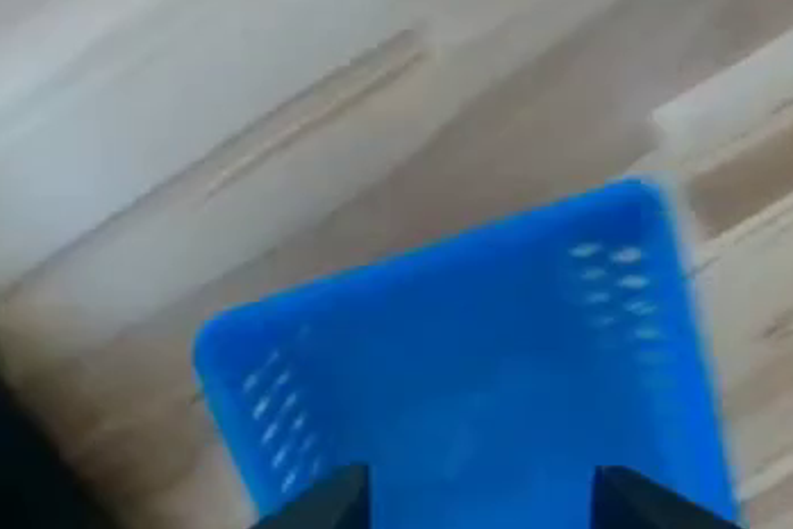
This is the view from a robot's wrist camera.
Looking down the gripper's axis, the fingertips are behind the basket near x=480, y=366 by 12.2 cm.
